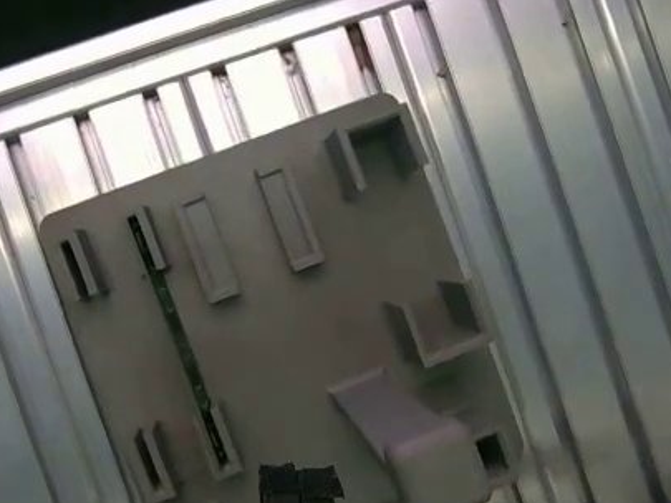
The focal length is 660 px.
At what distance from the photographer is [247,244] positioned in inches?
13.78

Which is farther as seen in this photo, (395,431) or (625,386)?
(625,386)

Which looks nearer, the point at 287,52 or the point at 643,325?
the point at 287,52

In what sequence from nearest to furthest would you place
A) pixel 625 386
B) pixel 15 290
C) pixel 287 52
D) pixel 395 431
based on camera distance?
pixel 395 431, pixel 15 290, pixel 287 52, pixel 625 386

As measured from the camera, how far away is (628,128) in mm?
392

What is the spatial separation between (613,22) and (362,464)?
287 millimetres

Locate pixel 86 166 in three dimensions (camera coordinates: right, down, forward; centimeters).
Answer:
(-13.6, -4.7, 34.6)

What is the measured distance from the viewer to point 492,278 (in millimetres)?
381

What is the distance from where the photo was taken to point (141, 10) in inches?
45.34

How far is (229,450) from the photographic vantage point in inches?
12.89

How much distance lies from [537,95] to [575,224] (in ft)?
0.250

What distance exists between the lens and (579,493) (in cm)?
38.9

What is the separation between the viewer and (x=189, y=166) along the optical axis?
13.59 inches

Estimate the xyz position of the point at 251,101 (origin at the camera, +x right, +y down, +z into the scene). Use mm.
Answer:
(-47, -83, 359)

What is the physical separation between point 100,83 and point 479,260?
23.2 centimetres

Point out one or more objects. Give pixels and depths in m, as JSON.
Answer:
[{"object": "grey holder", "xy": [290, 335], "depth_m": 0.354}]

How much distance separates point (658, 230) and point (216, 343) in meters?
0.259

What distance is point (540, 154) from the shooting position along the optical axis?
0.386 metres
